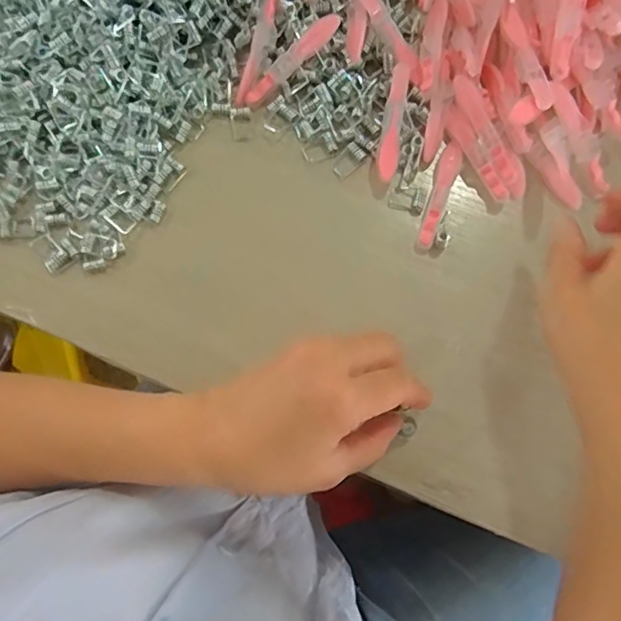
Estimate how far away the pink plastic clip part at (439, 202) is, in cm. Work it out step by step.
Edge pixels: (456, 144), (417, 250)
Physical size ≈ 7.4 cm
Size in pixels = √((456 − 417)² + (250 − 144)²) = 113 px
Focal length ≈ 540 px
Distance = focal length × physical size / size in pixels = 540 × 7.4 / 113 = 35.4 cm
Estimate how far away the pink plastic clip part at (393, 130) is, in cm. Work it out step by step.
Edge pixels: (400, 62), (384, 182)
Physical size ≈ 8.0 cm
Size in pixels = √((400 − 384)² + (182 − 62)²) = 121 px
Distance = focal length × physical size / size in pixels = 540 × 8.0 / 121 = 35.7 cm
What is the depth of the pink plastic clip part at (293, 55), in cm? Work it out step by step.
Edge pixels: (246, 105), (338, 15)
Physical size ≈ 8.6 cm
Size in pixels = √((338 − 246)² + (105 − 15)²) = 129 px
Distance = focal length × physical size / size in pixels = 540 × 8.6 / 129 = 36.0 cm
